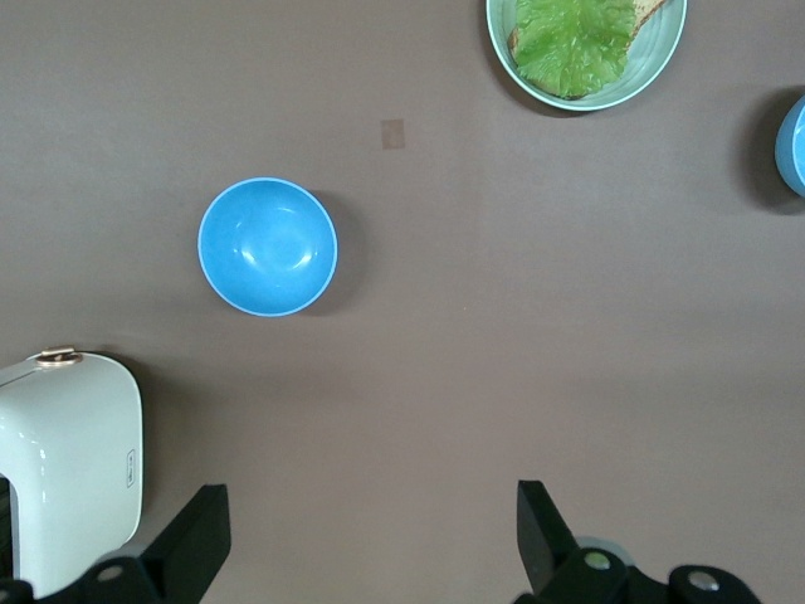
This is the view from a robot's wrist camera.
Q1. Quick check: fingertips to the blue bowl at x=267, y=233, along the approach axis, how far?
Options: 31.0 inches | 14.4 inches
A1. 14.4 inches

Q2. L/R offset to the blue bowl at x=267, y=233 from the tips?
Options: right 5.4 inches | left 5.4 inches
A2. left 5.4 inches

Q3. In the wrist cam view, is the blue bowl at x=267, y=233 up or down from where the gripper points, and by how much?
Options: down 4.3 inches | up 4.3 inches
A3. up 4.3 inches

